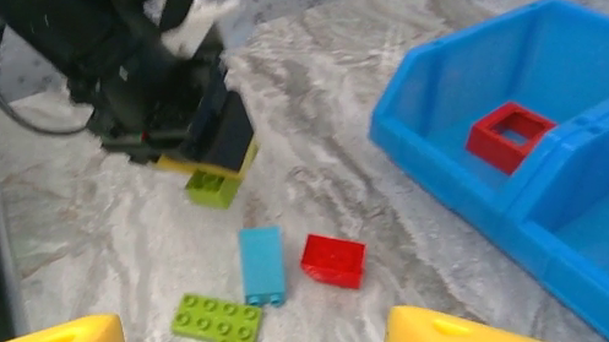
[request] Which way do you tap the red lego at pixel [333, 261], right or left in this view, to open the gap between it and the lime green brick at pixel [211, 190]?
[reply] right
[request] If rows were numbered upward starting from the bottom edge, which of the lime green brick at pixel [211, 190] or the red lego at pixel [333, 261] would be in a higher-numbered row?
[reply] the lime green brick
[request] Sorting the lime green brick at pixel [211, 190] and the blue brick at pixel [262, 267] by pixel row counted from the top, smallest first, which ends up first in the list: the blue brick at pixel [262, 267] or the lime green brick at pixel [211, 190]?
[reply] the lime green brick
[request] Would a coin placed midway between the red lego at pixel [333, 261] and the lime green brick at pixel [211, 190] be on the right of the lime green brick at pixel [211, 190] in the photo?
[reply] yes
